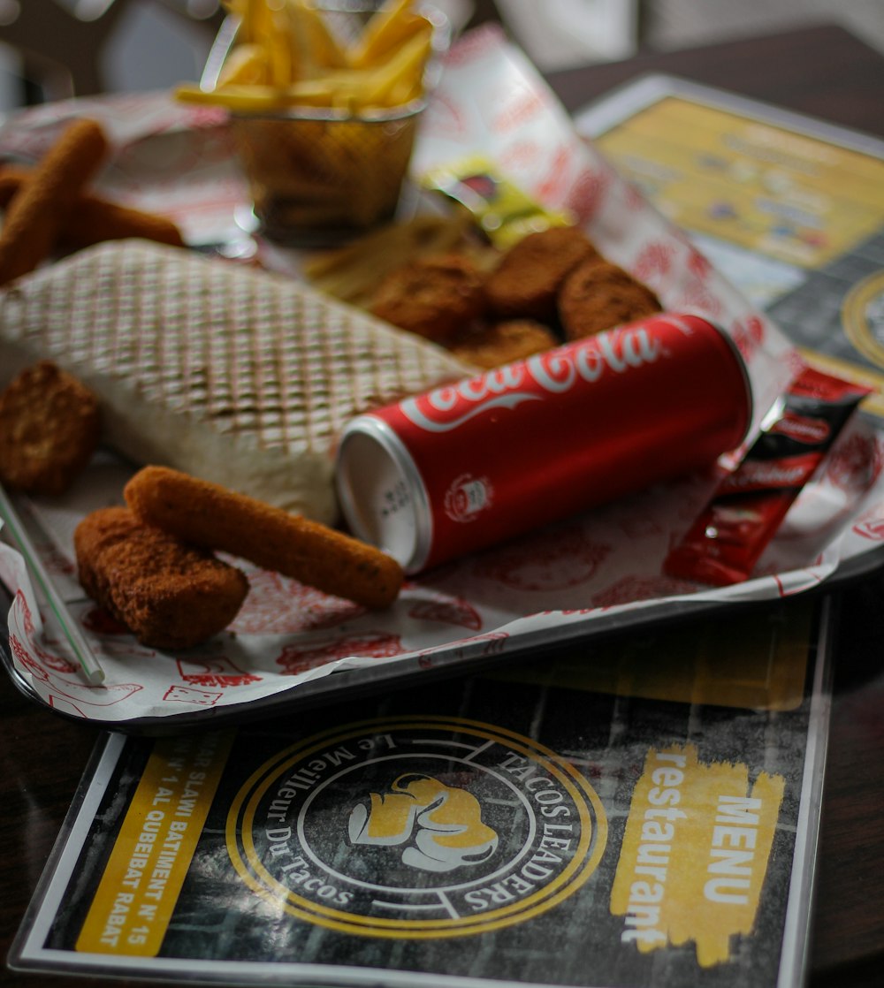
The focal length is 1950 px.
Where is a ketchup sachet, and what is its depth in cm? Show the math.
Location: (766, 482)
Edges: (693, 579), (840, 379)
Size in the image = sqrt((840 - 693)**2 + (579 - 379)**2) = 248 px
Physical size ~ 8.1 cm
Distance from the camera = focal length * physical size / size in the image = 1950 * 8.1 / 248 = 63.7 cm
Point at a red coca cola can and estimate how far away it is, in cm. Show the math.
Location: (541, 437)
Edges: (342, 509), (745, 369)
Size in the image = sqrt((745 - 342)**2 + (509 - 369)**2) = 427 px
Physical size ~ 13.8 cm
Distance from the camera = focal length * physical size / size in the image = 1950 * 13.8 / 427 = 63.0 cm
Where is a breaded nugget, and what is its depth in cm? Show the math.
Location: (264, 535)
Edges: (127, 484), (400, 587)
Size in the image = sqrt((400 - 127)**2 + (587 - 484)**2) = 292 px
Physical size ~ 8.9 cm
Distance from the camera = focal length * physical size / size in the image = 1950 * 8.9 / 292 = 59.4 cm
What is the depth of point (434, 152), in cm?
89.4
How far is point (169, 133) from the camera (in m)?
0.882
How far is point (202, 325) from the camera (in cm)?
69.1
